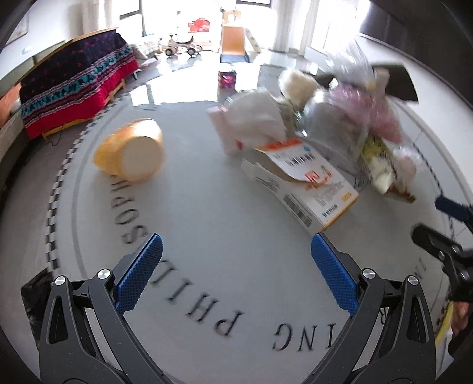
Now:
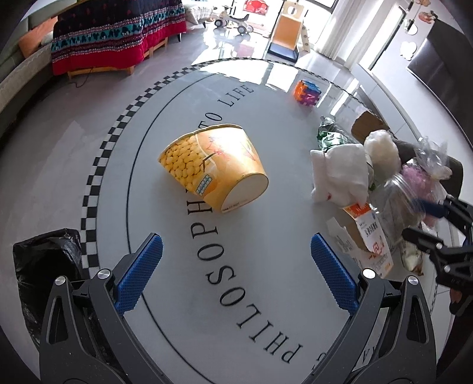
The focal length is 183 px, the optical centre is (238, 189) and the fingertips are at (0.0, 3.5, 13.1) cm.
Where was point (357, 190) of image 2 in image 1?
[268, 127]
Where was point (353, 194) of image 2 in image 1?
[266, 133]
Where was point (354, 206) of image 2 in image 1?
[273, 144]
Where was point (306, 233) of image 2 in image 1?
[221, 183]
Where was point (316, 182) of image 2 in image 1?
[220, 135]
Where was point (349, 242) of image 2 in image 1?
[272, 179]
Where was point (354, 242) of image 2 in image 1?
[278, 177]
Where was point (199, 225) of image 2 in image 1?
[118, 198]
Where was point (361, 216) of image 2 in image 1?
[281, 150]
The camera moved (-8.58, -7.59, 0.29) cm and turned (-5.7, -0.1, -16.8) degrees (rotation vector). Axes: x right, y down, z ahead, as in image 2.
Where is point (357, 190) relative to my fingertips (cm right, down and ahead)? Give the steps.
Same point in image 1: (268, 127)
Lens distortion: large, but it mostly cancels out here
Corrected for the turn = (268, 127) rotated by (5.7, 0.1, 16.8) degrees = (289, 118)
Shift in y = 118 - 190 = -72 px
Pixels from centre = 118 - 189 = -71 px
Depth = (focal length · move down - pixels from centre · move ahead) / shift = (183 · (-7.59) - (-71) · 0.29) / (-72) = (-1388.97 - (-20.59)) / (-72) = -1368.38 / (-72) = 19.0 cm
Right of the camera ≈ 14.7 cm
Down from the camera ≈ 0.0 cm
From the fingertips = (right, down, depth) - fingertips = (14.7, 0.0, 19.0) - (0.0, 3.5, 13.1) = (14.7, -3.5, 5.9) cm
Between the fingers? no
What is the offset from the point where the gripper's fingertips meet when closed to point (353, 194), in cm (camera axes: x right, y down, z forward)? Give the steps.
Same point in image 1: (266, 133)
Lens distortion: large, but it mostly cancels out here
Corrected for the turn = (266, 133) rotated by (5.7, 0.1, 16.8) degrees = (285, 124)
Shift in y = 124 - 194 = -70 px
Pixels from centre = 124 - 189 = -65 px
Depth = (focal length · move down - pixels from centre · move ahead) / shift = (183 · (-7.59) - (-65) · 0.29) / (-70) = (-1388.97 - (-18.85)) / (-70) = -1370.12 / (-70) = 19.6 cm
Right of the camera ≈ 14.4 cm
Down from the camera ≈ 0.6 cm
From the fingertips = (right, down, depth) - fingertips = (14.4, 0.6, 19.6) - (0.0, 3.5, 13.1) = (14.4, -2.9, 6.5) cm
Between the fingers? no
